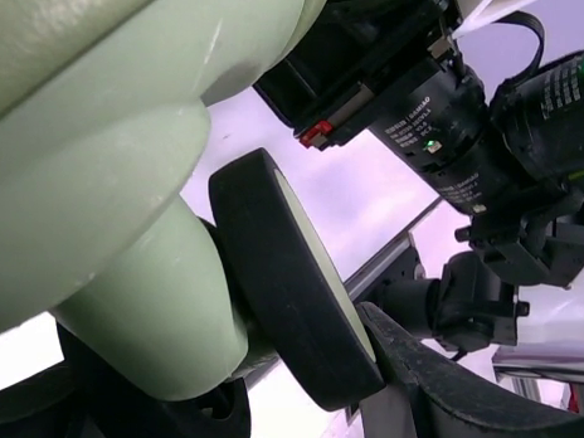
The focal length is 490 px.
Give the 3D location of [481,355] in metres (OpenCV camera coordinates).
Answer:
(0.278, 0.201, 0.712)

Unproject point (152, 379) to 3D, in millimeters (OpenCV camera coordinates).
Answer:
(-22, 25, 75)

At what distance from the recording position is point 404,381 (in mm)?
86

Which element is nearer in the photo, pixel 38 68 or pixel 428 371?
pixel 38 68

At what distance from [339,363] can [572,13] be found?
67.0 cm

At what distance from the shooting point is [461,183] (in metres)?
0.304

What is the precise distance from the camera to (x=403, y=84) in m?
0.257

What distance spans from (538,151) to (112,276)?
0.257m

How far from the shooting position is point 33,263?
53 mm

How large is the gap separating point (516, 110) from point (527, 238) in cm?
8.6

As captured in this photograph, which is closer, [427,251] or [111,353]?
[111,353]

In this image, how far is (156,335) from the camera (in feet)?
0.234

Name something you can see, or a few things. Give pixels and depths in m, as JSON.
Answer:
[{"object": "black-and-green caster wheel", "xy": [291, 277], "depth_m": 0.086}]

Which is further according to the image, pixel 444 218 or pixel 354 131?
pixel 444 218

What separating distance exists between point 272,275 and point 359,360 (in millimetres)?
23

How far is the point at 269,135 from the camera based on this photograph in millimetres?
439

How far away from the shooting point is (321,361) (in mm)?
89

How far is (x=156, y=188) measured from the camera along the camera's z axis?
60 mm
